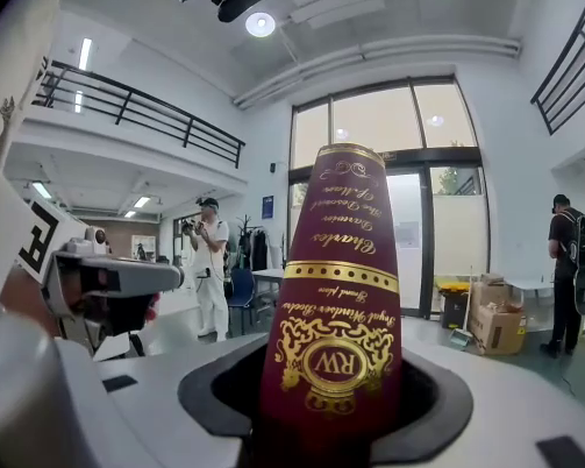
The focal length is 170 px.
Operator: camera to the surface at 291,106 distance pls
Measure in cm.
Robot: 367.7 cm.
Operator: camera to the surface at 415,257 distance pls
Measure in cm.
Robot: 224.6 cm.
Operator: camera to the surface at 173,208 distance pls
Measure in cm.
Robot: 635.4 cm.
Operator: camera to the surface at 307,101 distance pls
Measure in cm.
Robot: 356.5 cm.
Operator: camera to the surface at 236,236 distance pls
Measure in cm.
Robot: 396.0 cm.
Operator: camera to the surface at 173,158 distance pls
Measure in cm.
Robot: 272.1 cm.
